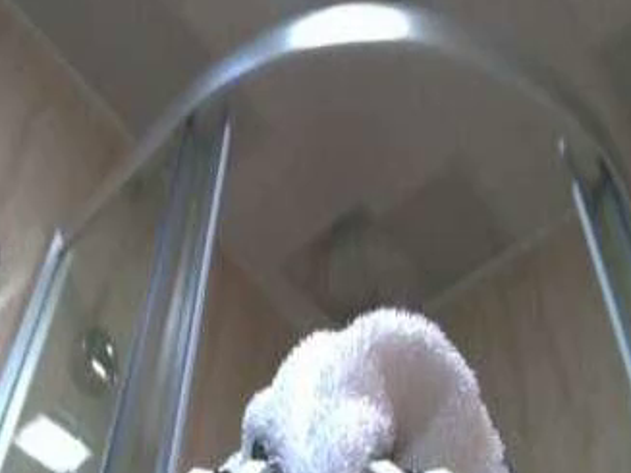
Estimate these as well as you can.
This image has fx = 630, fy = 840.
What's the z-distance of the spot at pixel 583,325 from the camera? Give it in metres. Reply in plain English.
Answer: Estimated at 1.3 metres.
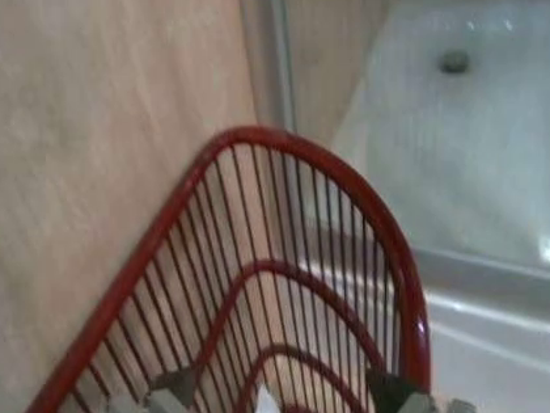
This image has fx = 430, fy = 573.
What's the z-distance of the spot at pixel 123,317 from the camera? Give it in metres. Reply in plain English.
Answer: Estimated at 0.3 metres.
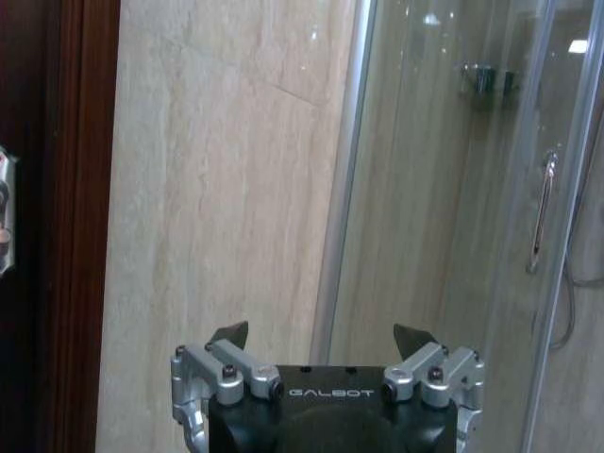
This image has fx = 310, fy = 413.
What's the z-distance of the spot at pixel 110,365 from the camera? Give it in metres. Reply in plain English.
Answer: Estimated at 0.5 metres.
